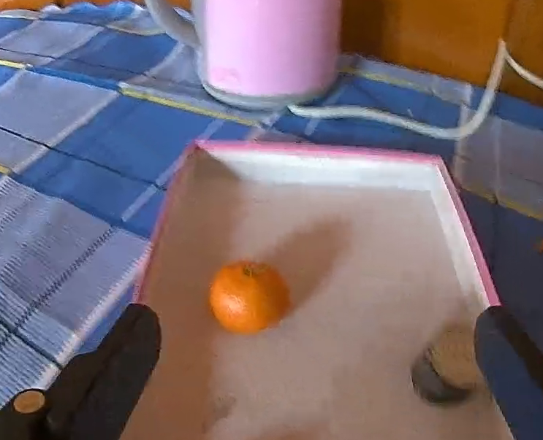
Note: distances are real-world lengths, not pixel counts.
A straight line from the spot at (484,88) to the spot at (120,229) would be 444 mm long.
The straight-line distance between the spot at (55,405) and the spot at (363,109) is 377 mm.
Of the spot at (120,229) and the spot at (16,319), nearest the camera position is the spot at (16,319).
